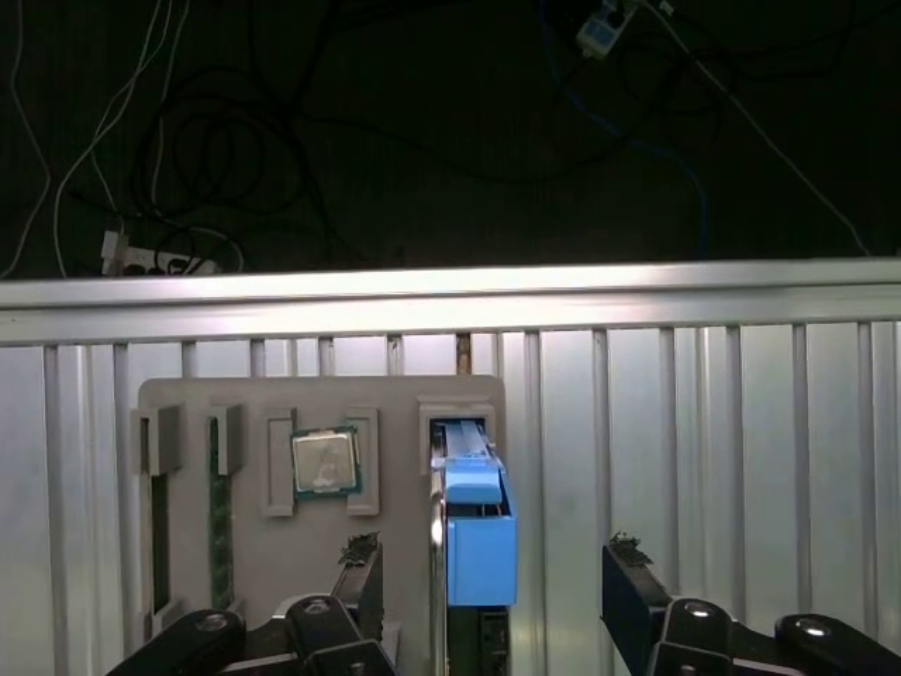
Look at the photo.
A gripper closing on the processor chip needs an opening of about 0.04 meters.
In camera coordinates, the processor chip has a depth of 0.30 meters.
